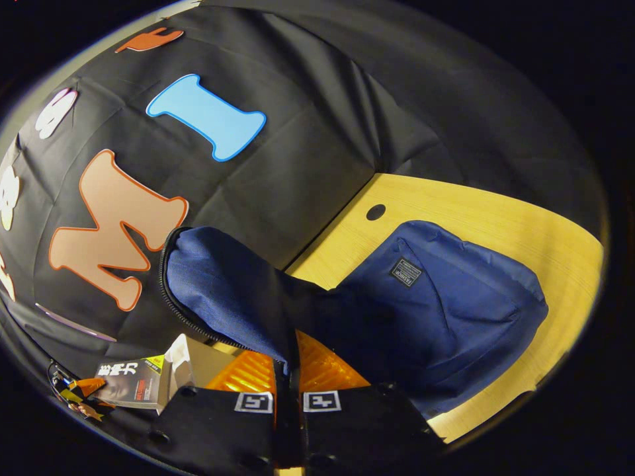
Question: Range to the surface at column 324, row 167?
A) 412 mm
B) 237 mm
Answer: A

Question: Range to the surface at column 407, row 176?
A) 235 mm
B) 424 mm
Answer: B

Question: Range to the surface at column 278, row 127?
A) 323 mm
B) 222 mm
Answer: A

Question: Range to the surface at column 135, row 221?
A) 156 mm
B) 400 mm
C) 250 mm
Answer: C

